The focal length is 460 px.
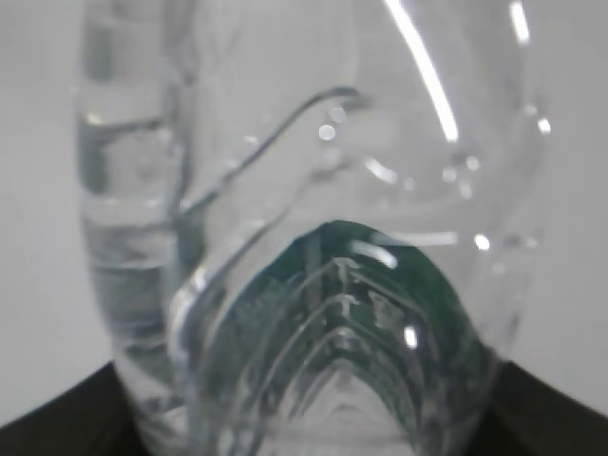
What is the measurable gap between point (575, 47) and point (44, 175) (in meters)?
0.44

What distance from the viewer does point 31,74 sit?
39.0cm

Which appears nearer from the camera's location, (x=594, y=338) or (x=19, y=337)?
(x=594, y=338)

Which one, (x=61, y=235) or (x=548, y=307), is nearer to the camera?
(x=548, y=307)

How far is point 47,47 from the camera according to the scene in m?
0.40

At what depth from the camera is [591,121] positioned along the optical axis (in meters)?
0.32

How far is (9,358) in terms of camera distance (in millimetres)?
413

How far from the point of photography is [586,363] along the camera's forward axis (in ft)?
1.02

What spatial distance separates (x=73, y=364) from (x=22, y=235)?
161 millimetres

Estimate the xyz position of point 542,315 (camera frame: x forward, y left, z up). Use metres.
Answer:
(0.330, -0.166, -0.074)

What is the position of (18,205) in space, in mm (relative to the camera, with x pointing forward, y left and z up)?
(398, 244, 4)

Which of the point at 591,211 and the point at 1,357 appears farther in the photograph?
the point at 1,357

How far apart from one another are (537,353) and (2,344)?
0.43 m

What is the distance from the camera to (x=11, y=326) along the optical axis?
0.41 metres

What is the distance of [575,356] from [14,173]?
0.45 meters

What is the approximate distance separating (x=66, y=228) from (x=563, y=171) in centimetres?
43.0

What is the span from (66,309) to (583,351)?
1.479 feet

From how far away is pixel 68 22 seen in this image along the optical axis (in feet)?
1.37

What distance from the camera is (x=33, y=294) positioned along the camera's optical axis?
1.402 feet

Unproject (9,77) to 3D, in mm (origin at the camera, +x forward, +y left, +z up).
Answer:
(371, 235, 106)

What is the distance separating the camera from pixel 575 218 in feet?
1.06
